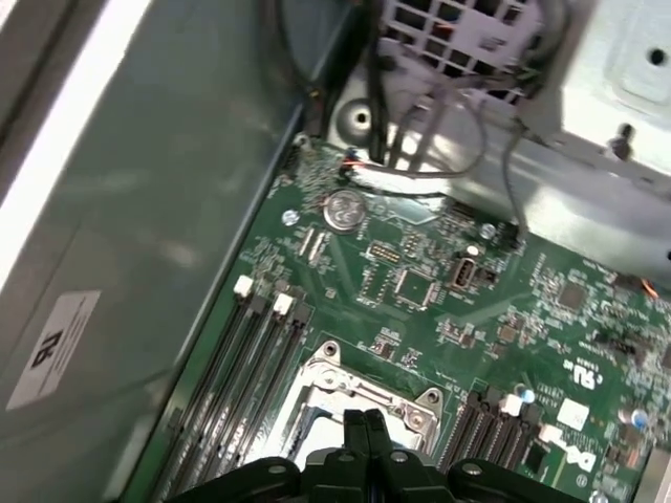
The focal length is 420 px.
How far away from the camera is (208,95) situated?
12.1 centimetres

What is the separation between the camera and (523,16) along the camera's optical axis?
16.2 cm

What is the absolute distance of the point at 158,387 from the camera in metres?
0.19

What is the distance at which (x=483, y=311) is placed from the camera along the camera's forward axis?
20.8 centimetres

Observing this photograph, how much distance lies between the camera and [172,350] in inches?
7.47

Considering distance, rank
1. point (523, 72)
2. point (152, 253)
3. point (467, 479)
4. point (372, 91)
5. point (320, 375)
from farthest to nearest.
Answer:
point (372, 91) > point (320, 375) > point (523, 72) > point (152, 253) > point (467, 479)

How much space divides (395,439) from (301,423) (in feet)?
0.15

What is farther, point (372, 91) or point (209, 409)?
point (372, 91)

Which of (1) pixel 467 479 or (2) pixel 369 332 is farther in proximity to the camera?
(2) pixel 369 332

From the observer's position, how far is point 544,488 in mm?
96

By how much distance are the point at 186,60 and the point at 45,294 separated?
65mm

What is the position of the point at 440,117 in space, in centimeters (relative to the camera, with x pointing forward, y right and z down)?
(23.1, 5.9, -7.8)

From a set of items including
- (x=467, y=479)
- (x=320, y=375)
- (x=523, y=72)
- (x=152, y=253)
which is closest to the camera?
(x=467, y=479)

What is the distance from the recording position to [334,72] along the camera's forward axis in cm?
23.0

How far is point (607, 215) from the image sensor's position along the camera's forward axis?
0.22 metres

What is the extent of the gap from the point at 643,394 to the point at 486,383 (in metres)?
0.08

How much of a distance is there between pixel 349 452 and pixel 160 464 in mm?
137

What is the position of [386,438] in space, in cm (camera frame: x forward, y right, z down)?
(12.4, 1.6, 5.4)

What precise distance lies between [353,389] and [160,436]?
0.323 feet

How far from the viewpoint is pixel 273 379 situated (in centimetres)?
20.3

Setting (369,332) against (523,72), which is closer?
(523,72)

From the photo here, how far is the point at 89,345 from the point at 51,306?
0.03 metres

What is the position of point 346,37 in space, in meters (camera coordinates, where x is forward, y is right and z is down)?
(0.226, 0.007, -0.120)
